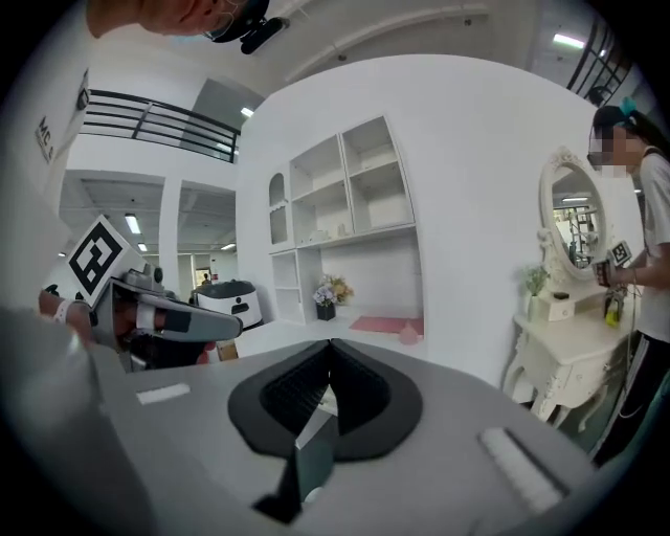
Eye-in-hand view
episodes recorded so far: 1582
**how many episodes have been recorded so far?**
1582 episodes

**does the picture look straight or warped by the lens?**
warped, with a fisheye look and dark corners

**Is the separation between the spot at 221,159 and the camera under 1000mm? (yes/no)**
No.

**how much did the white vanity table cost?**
there's no way to tell its price from this photo.

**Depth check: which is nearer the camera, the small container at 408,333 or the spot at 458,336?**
small container at 408,333

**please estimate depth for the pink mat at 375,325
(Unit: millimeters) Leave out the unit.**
866

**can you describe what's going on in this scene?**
a gripper's black jaws are in the foreground of a bright indoor space with white walls and built-in white shelves. on the right, someone in a cap and light t-shirt stands by a white vanity with an ornate mirror, holding a device with a black and white marker. on the left, there's another device with a similar marker, and a railing runs along an upper level.

